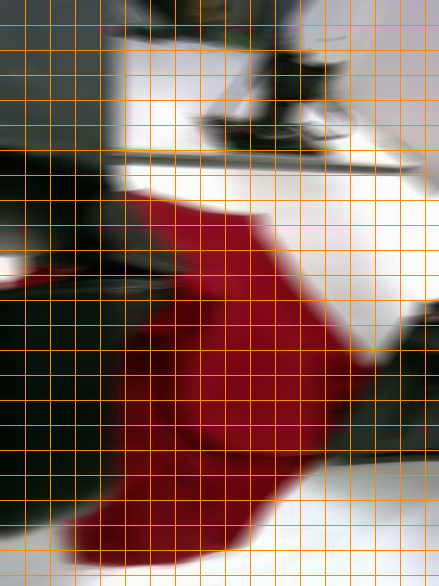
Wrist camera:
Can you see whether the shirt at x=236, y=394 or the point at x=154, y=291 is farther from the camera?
the shirt at x=236, y=394
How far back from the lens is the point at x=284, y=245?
about 37.9 cm
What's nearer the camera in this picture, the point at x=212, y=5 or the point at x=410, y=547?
the point at x=410, y=547
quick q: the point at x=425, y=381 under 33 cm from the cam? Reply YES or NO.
YES
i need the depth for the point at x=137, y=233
about 9.4 cm
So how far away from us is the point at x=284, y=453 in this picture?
about 20.9 cm
